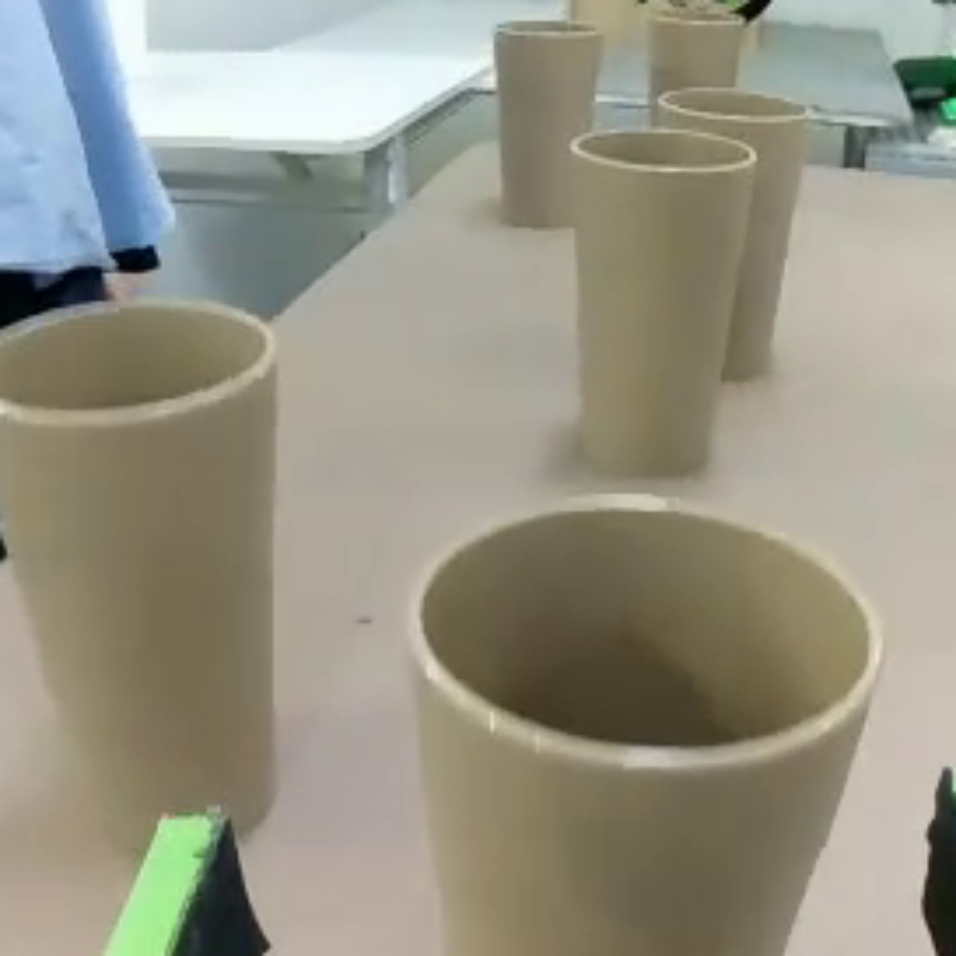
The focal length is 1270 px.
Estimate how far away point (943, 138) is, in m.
2.088
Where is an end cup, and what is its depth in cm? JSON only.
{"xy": [639, 814], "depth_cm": 19.4}
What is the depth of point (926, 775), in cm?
41.7
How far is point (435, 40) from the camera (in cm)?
260.5
